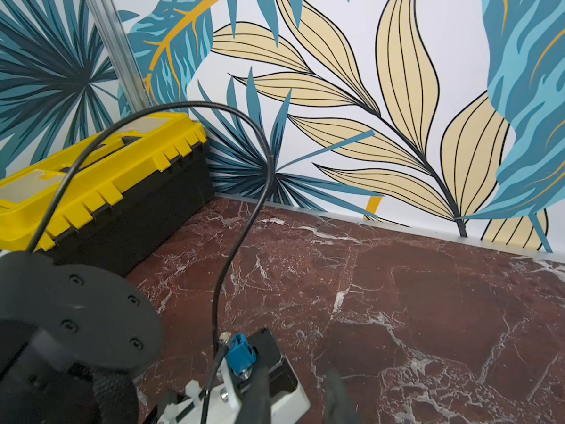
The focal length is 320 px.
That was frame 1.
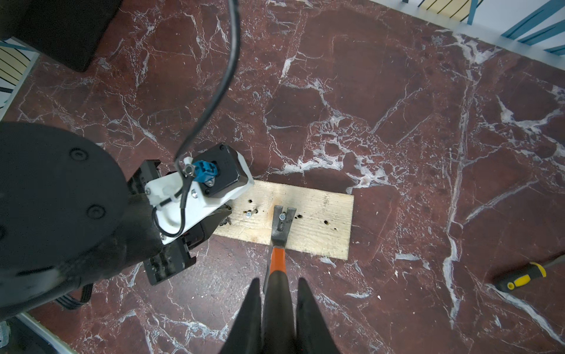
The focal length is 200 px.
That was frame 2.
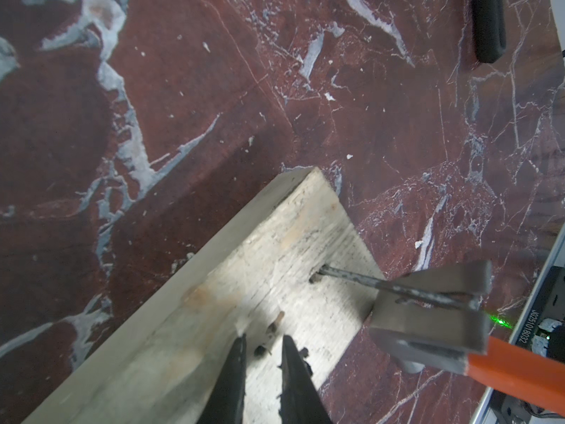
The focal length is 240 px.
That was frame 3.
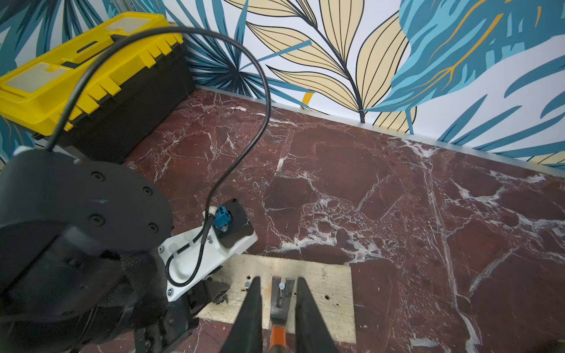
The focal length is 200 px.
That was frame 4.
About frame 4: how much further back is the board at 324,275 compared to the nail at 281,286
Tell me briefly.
Estimated 18.7 centimetres.

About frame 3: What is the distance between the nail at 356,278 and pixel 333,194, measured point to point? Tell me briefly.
Around 3.8 centimetres, point to point.

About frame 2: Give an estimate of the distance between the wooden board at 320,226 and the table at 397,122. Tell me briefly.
Roughly 19.8 centimetres.

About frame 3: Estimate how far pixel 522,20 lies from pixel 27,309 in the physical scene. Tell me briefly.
~48.5 centimetres

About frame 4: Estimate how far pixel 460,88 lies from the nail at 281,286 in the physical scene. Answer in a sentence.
They're about 48.3 centimetres apart.

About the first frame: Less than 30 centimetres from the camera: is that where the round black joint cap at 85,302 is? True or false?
True.

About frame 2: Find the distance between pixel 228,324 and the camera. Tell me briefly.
Roughly 30.0 centimetres from the viewpoint.

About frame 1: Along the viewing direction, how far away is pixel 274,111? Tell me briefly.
Around 57.2 centimetres.

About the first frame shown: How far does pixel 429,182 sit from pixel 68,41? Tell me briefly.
Straight line: 68.9 centimetres.

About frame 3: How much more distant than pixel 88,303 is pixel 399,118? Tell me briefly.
Roughly 9.6 centimetres farther from the camera.

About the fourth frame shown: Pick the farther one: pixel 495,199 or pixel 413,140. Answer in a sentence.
Pixel 413,140 is further.

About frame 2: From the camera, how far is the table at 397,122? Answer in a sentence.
It's 31.3 centimetres away.

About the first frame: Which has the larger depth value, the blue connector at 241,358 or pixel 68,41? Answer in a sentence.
Pixel 68,41 is farther.

